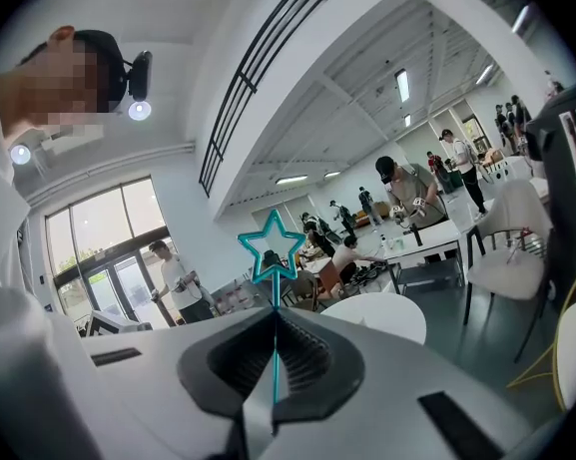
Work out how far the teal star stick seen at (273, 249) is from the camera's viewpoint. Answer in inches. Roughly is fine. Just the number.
196
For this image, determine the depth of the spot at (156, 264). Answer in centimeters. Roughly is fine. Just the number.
304
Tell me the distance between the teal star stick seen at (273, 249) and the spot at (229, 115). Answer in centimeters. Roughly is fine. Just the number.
393
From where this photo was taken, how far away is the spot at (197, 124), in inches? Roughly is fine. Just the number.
128
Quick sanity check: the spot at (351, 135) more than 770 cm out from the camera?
Nope.
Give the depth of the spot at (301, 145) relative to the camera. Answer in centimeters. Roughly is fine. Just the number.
310
